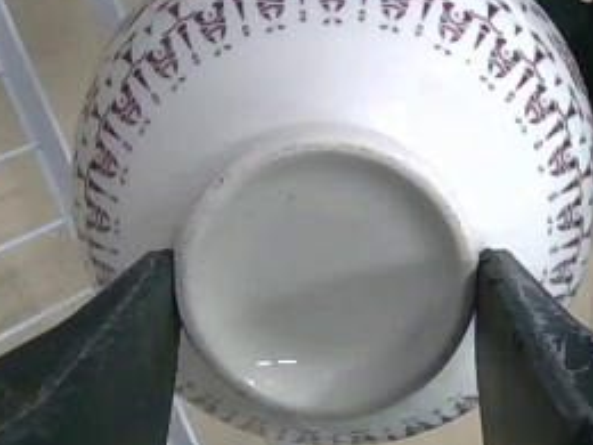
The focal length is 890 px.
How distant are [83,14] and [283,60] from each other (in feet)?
0.839

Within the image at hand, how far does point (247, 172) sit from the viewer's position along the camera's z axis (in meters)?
0.136

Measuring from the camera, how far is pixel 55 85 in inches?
14.36

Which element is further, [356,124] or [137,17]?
[137,17]

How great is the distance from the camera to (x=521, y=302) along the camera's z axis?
0.117 metres

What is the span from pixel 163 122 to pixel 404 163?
4.3 cm

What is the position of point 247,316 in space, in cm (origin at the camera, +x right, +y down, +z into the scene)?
(-0.8, 1.5, 14.6)

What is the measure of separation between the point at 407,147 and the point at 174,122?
39mm

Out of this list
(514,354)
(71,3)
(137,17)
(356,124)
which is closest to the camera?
(514,354)

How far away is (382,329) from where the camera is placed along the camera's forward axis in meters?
0.146

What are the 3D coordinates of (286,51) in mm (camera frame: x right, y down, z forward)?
(-2, -28, 145)

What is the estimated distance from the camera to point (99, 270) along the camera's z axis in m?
0.169

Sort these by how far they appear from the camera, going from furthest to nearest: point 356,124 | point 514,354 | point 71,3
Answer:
1. point 71,3
2. point 356,124
3. point 514,354

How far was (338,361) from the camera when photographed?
0.484 feet

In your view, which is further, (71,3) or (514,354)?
(71,3)

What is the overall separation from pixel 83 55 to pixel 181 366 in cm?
24.0

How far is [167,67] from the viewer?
15.2 cm

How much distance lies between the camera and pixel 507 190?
151 mm

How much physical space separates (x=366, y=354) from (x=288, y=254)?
21mm

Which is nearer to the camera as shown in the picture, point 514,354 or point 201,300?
point 514,354

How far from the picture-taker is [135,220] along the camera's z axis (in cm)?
15.5

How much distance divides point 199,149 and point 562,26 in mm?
126

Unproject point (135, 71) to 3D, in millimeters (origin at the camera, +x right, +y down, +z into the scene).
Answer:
(-28, -26, 156)
